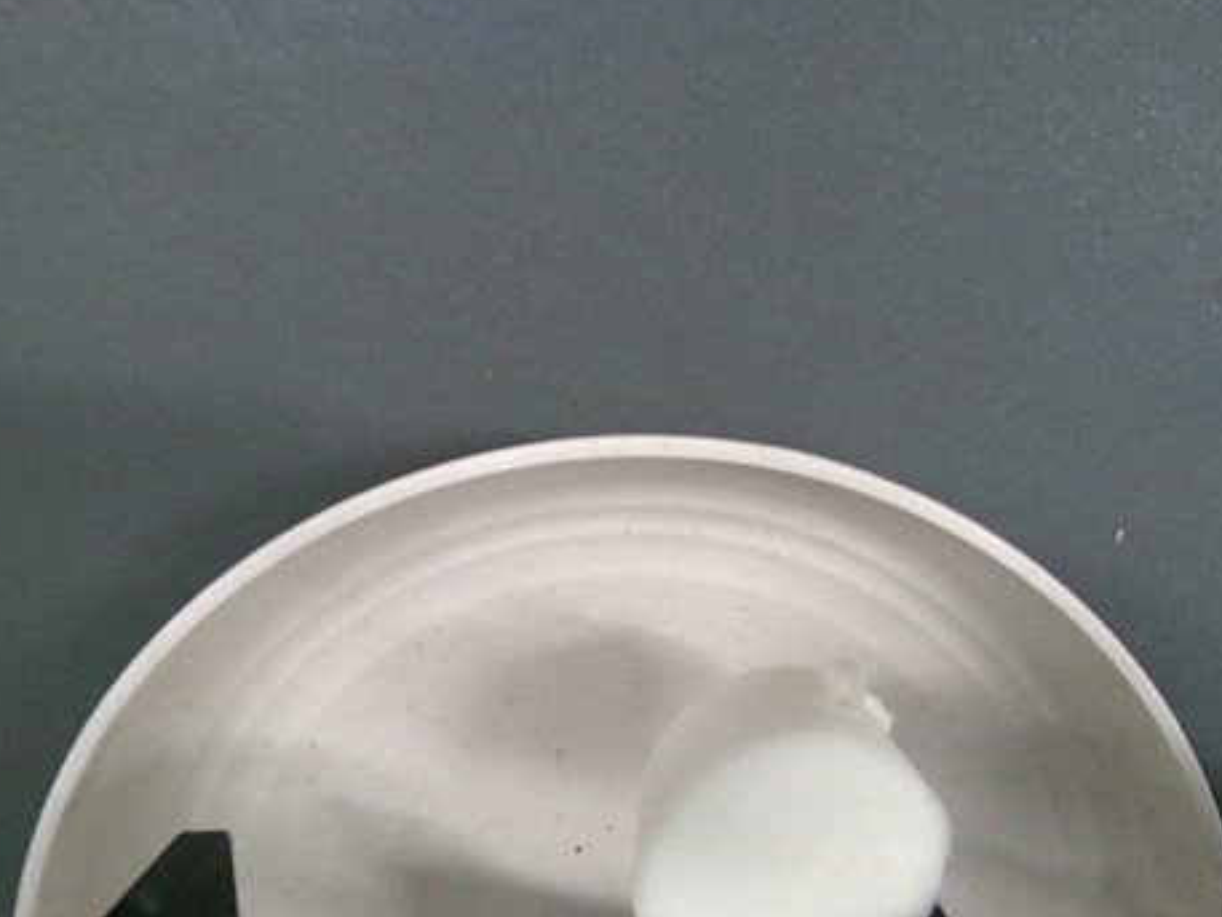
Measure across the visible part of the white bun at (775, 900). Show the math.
Physical size ≈ 3.6 cm
Edges: (632, 900), (934, 900)
Apparent size = 934 - 632 = 302 px
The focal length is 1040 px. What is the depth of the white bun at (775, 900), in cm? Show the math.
Depth = focal length * physical size / apparent size = 1040 * 3.6 / 302 = 12.4 cm
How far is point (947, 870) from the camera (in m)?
0.189
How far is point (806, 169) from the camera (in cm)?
17.0
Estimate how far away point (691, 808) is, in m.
0.125
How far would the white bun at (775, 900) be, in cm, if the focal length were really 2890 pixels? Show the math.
Depth = focal length * physical size / apparent size = 2890 * 3.6 / 302 = 34.5 cm
